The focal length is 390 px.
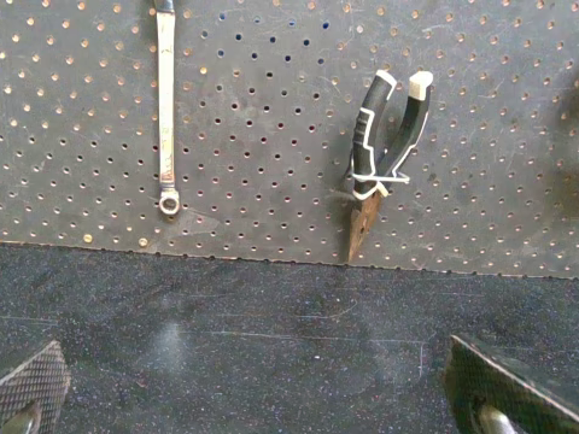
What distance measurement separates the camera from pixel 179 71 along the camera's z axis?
11.72 inches

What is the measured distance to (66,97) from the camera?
0.970ft

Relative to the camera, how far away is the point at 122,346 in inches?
10.57

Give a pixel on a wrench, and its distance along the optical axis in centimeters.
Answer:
(164, 109), 30.4 centimeters

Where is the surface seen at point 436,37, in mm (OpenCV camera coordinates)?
(110, -136, 309)

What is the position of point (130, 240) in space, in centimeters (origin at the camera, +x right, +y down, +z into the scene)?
(-15.0, 2.2, 35.5)

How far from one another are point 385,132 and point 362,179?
52mm

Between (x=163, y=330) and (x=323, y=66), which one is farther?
(x=323, y=66)

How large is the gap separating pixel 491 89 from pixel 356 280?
0.193 m

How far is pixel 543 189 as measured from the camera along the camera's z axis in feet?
1.230

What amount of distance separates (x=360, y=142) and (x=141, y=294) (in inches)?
8.37

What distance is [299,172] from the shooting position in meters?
0.344

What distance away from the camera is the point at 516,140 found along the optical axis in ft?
1.155

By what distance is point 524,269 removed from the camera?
0.412 m

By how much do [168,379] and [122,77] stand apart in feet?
0.748

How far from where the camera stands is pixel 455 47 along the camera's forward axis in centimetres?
31.4

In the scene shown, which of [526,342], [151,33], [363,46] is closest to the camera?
[151,33]

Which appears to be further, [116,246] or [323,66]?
[116,246]
